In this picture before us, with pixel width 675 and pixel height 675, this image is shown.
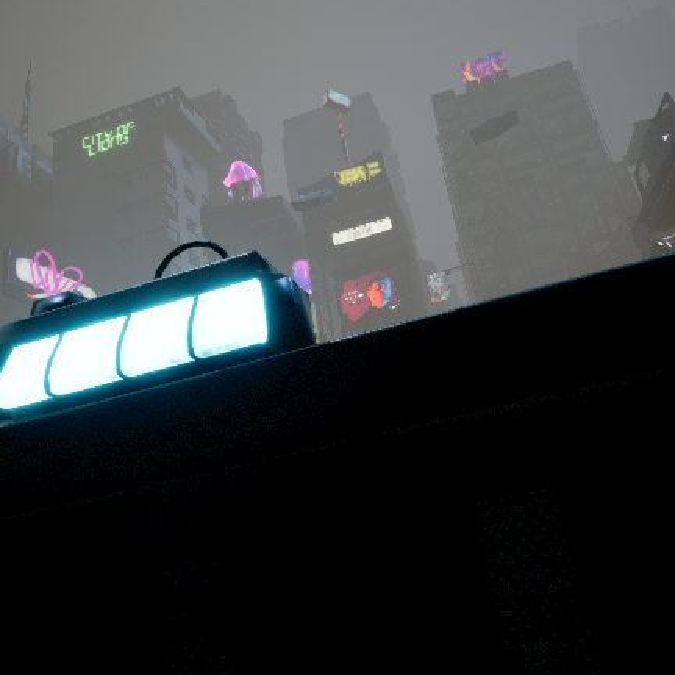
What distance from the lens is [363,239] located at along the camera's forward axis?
203ft

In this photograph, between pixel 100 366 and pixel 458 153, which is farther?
pixel 458 153

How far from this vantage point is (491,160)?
197 feet

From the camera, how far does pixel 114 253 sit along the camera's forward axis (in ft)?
265

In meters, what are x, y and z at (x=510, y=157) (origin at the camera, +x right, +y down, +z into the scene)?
(21.70, -22.50, 60.11)

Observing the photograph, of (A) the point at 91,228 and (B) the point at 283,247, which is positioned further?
(A) the point at 91,228

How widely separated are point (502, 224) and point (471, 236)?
4404 mm

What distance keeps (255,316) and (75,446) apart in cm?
81

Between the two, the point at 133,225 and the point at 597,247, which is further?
the point at 133,225

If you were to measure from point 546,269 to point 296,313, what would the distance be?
5622 cm

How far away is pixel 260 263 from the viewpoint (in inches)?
75.1

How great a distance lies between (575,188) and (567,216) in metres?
3.15

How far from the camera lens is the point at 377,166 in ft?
210

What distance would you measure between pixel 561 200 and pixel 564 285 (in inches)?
2428

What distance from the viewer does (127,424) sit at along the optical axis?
1860 millimetres

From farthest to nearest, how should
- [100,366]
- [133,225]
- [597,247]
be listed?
1. [133,225]
2. [597,247]
3. [100,366]

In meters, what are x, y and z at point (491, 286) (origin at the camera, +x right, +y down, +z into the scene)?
(17.32, -5.69, 53.88)

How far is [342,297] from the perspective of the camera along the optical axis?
193 feet

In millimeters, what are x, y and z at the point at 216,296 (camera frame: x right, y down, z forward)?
(-422, -150, 1878)

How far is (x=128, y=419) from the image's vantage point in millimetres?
1862

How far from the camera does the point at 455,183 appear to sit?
58.1 meters

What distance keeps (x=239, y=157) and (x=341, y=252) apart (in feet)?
77.6

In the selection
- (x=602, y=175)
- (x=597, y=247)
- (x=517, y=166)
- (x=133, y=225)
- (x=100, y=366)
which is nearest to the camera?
(x=100, y=366)
